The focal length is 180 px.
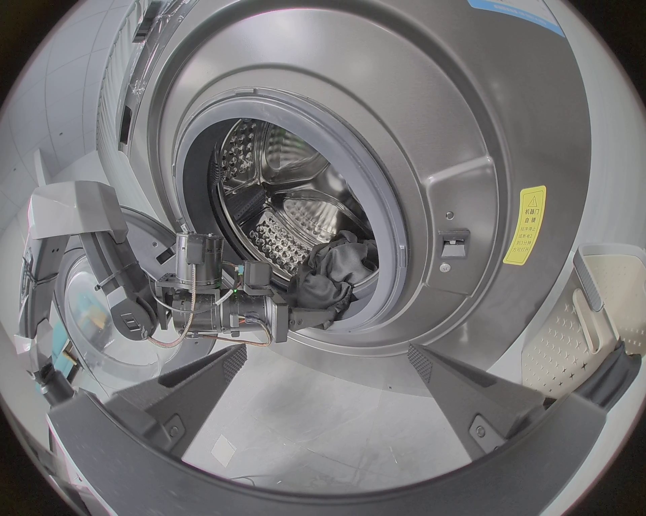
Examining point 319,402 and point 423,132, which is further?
point 319,402

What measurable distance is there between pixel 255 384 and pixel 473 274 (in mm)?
680

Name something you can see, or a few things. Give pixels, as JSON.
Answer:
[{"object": "screw", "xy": [479, 430]}]

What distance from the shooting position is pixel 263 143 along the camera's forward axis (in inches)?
16.87

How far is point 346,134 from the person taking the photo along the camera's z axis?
0.089 meters

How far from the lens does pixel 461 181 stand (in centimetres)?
8.0

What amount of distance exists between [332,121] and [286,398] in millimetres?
633

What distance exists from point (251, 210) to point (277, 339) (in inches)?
15.54

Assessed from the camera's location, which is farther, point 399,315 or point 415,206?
point 399,315

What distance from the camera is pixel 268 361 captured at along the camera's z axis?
1.860 ft

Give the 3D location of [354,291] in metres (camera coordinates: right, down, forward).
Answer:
(0.050, 0.054, 0.274)

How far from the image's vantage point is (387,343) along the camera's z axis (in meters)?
0.229

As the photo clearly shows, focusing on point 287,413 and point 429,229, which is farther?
point 287,413

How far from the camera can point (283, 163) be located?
1.470 feet

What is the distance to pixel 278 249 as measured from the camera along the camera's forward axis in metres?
0.516

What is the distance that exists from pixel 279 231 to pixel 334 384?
490 mm

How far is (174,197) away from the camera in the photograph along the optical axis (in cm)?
22.6

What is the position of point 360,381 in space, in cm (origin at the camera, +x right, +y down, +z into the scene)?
(9.6, 31.7, 38.9)
